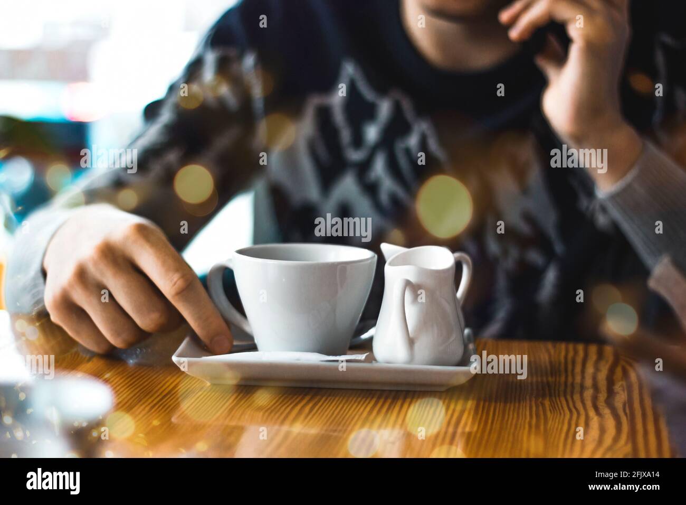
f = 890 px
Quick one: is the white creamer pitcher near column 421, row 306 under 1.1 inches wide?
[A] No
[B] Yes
A
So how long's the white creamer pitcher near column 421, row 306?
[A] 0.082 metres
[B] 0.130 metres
A
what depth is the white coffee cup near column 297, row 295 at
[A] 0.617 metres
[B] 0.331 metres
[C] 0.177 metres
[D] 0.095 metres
A
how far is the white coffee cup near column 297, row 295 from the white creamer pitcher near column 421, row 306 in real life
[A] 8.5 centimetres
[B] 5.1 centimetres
A
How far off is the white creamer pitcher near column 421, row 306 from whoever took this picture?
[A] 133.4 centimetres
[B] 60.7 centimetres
B
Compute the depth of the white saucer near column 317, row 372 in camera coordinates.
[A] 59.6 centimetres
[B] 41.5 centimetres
A
